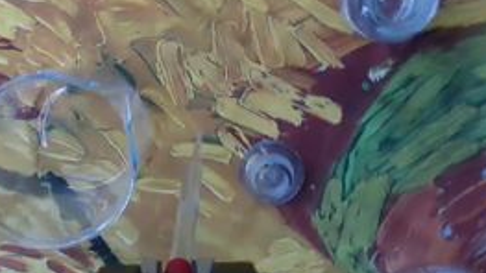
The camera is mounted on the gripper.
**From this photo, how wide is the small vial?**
4 centimetres

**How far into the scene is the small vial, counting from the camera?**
48 centimetres

